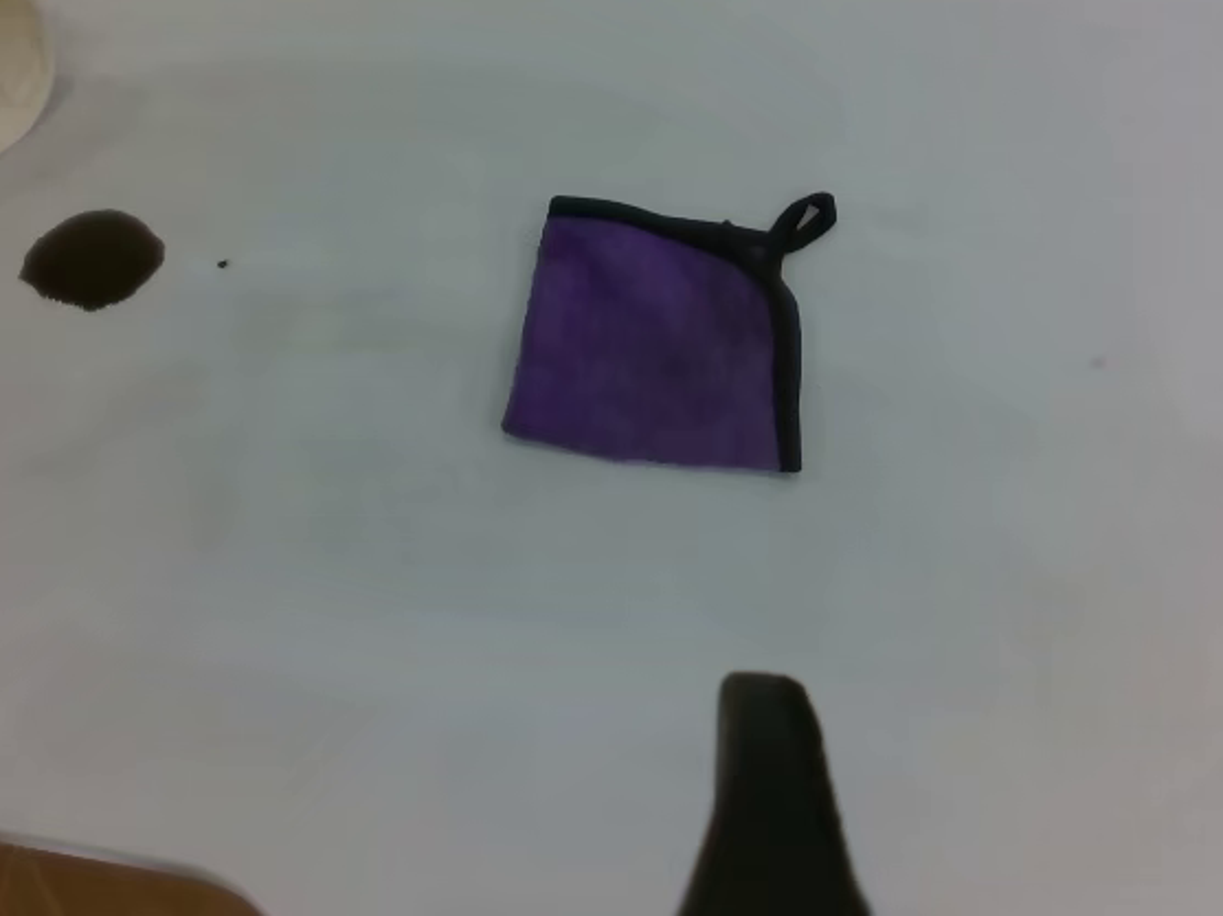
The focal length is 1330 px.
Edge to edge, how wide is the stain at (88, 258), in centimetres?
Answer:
~5.0 cm
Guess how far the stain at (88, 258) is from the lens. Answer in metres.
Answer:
~0.573 m
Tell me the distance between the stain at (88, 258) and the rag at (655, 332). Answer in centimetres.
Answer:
~24.3 cm
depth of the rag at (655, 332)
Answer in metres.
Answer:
~0.550 m
